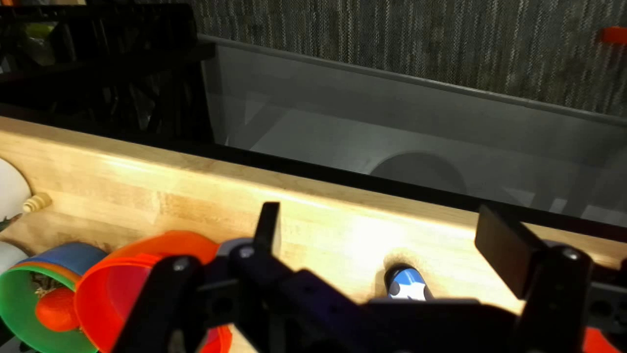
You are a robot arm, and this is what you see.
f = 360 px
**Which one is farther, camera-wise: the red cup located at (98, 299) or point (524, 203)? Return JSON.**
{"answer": "point (524, 203)"}

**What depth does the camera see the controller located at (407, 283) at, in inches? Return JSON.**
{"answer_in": 12.3}

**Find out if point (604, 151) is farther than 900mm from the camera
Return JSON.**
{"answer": true}

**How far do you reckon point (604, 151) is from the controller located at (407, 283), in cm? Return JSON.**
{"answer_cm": 122.1}

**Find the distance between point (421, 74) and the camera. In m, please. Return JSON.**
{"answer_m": 1.177}

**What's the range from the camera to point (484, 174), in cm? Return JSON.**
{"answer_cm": 125.9}

